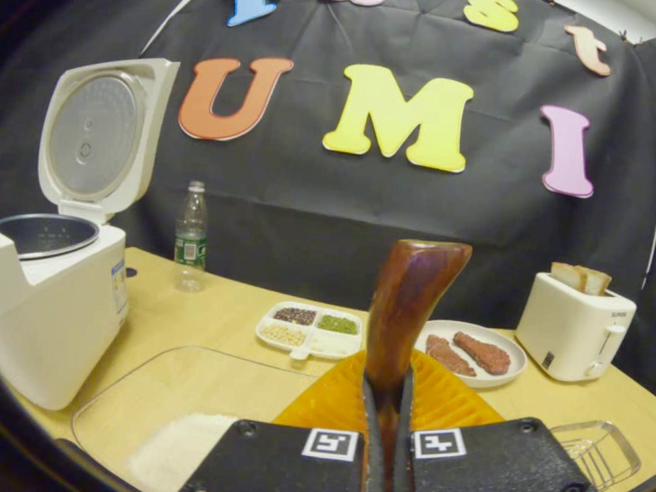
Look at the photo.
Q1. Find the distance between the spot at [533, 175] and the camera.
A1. roughly 60.8 centimeters

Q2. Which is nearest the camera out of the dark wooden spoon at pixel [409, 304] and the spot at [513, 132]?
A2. the dark wooden spoon at pixel [409, 304]

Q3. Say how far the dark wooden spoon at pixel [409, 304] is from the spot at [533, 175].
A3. roughly 76.5 centimeters

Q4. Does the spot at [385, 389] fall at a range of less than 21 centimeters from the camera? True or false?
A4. true

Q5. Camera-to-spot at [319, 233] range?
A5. roughly 70.9 centimeters

